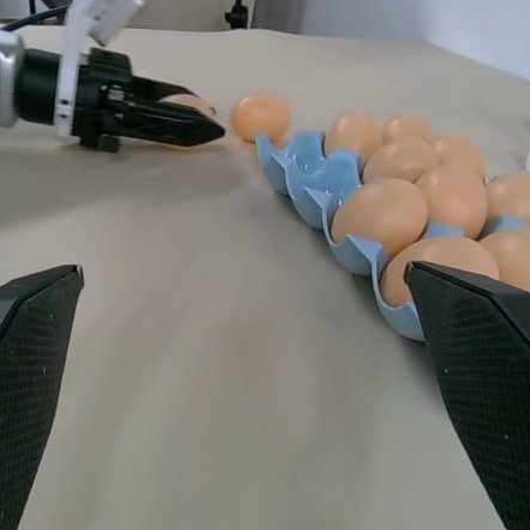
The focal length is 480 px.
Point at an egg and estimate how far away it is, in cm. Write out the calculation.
Pixel: (386, 212)
Opposite edges: (343, 204), (424, 226)
Size in pixels = sqrt((424 - 343)^2 + (226 - 204)^2) = 84 px
Physical size ≈ 4.1 cm
Distance from the camera = focal length * physical size / size in pixels = 480 * 4.1 / 84 = 23.4 cm
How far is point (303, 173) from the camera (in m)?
0.304
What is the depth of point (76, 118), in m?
0.311
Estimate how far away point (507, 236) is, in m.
0.224
